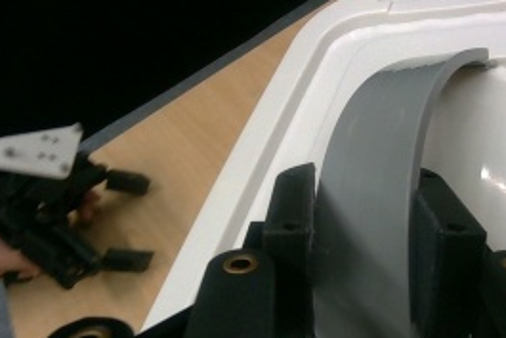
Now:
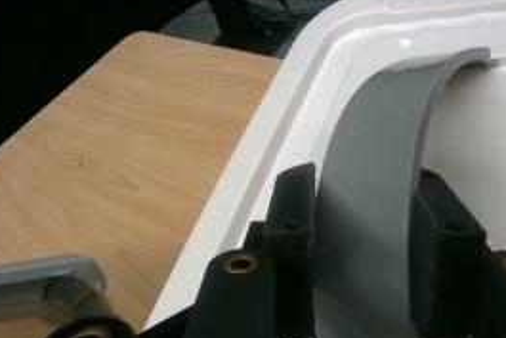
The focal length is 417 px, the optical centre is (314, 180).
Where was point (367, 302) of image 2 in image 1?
moved
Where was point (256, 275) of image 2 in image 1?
on the gripper
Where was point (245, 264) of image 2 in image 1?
on the gripper
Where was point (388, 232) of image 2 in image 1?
moved
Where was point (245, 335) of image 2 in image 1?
on the gripper
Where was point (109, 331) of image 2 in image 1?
on the gripper
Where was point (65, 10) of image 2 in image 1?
out of view
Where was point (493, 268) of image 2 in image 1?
on the gripper
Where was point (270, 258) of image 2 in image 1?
on the gripper
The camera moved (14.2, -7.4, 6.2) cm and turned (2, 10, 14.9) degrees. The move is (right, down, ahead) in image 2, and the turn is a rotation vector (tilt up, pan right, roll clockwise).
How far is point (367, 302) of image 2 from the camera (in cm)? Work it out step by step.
Same point in image 1: it moved, so can't triangulate
Depth ≈ 8.1 cm
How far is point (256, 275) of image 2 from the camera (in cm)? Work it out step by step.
Same point in image 1: it moves with the camera, so can't triangulate
Depth ≈ 6.9 cm
